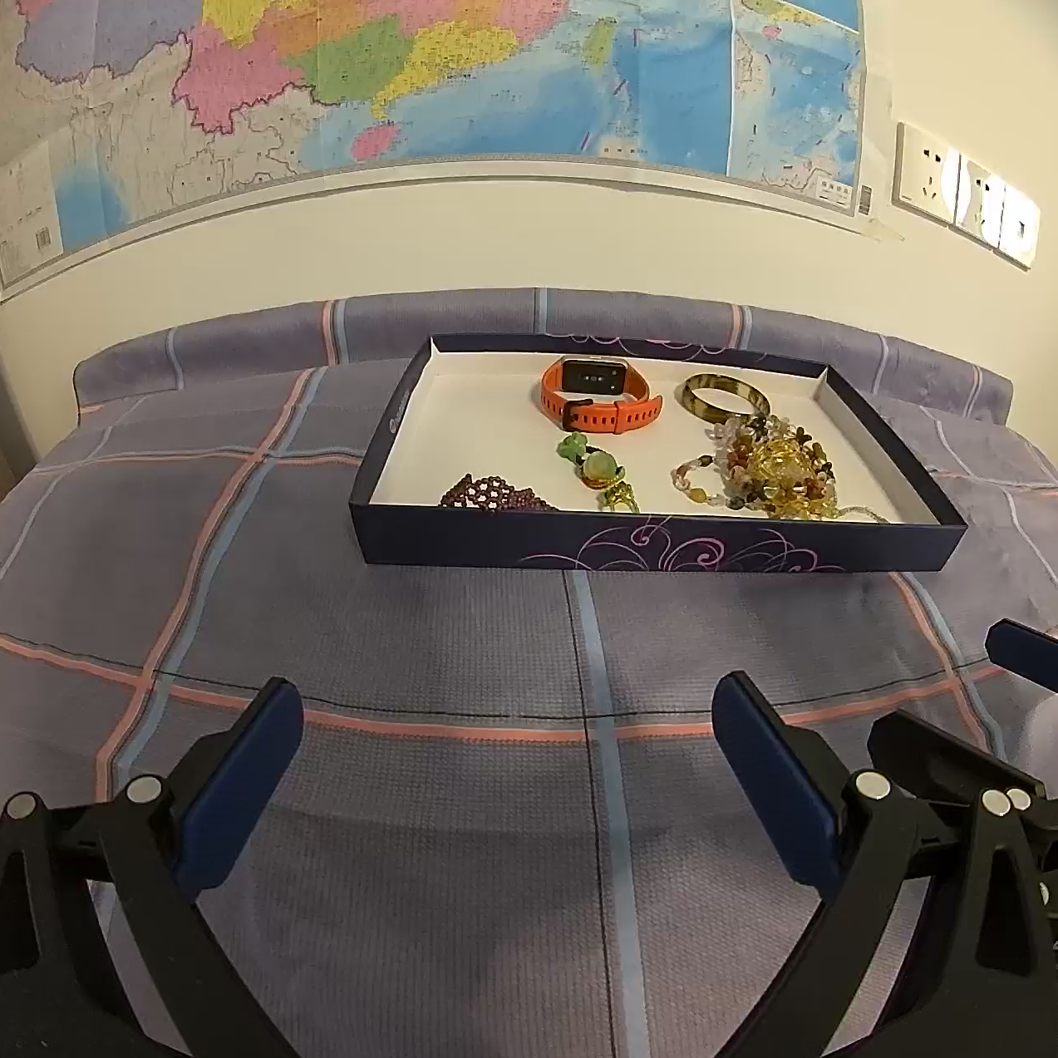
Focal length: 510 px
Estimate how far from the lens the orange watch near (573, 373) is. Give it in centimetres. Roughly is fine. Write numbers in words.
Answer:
Thirty-one centimetres.
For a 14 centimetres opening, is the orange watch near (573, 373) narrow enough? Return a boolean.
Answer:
True
